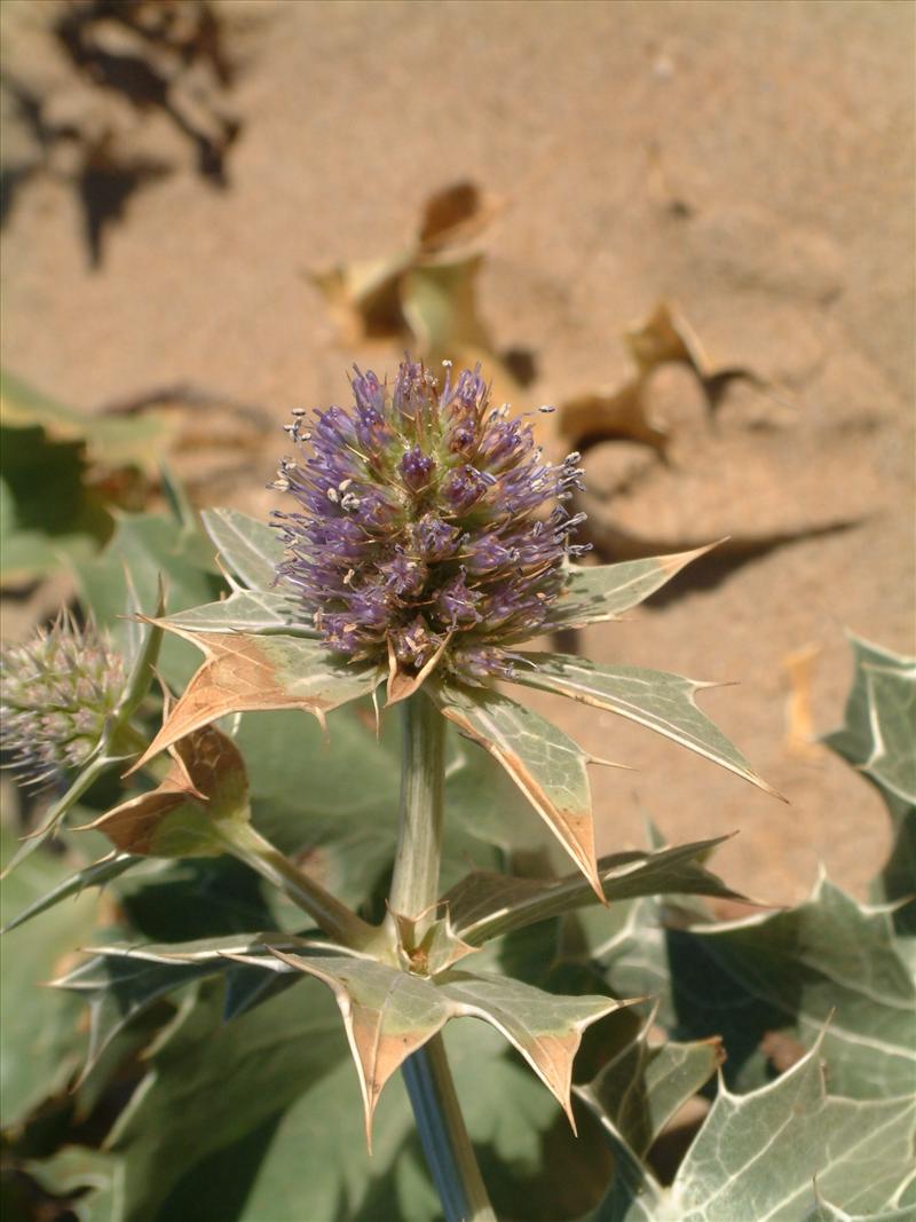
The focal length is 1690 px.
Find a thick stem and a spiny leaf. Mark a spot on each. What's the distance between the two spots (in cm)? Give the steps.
Thick stem: pixel (418, 809), depth ≈ 14.4 cm
Spiny leaf: pixel (431, 1006), depth ≈ 12.9 cm
Difference in the image plane ≈ 1.3 cm
Depth difference = 14.4 − 12.9 = 1.5 cm
Straight-line distance = √(difference in the image plane² + depth difference²) = √(1.3² + 1.5²) = 2.0 cm
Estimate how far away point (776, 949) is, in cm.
17.3
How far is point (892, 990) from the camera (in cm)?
17.2
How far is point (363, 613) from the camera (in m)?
0.138
